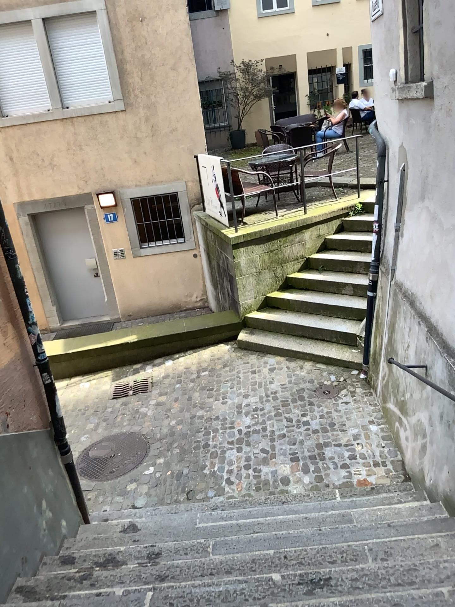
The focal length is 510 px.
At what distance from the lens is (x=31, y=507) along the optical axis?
3.07 m

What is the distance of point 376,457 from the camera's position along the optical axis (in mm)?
4301

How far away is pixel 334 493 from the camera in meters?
3.88

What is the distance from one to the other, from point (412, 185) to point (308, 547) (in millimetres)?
2768

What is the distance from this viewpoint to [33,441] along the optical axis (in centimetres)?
318

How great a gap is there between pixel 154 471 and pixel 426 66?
391 centimetres

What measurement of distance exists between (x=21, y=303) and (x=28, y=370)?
1.50 ft

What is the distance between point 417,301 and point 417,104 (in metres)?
1.45

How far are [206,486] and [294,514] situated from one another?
1.07 m

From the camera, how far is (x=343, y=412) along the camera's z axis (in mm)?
4977

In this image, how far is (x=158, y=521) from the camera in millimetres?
3639

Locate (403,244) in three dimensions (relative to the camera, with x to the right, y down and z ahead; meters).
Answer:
(1.48, -0.44, 4.23)

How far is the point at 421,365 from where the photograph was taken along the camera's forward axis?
12.2 feet

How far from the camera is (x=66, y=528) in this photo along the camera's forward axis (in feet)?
11.6

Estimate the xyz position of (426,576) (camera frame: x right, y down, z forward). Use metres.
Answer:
(0.90, 1.26, 2.28)

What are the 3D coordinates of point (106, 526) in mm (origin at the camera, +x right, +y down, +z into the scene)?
(-867, 1661, 3662)

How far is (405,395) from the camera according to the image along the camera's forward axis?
13.3 feet
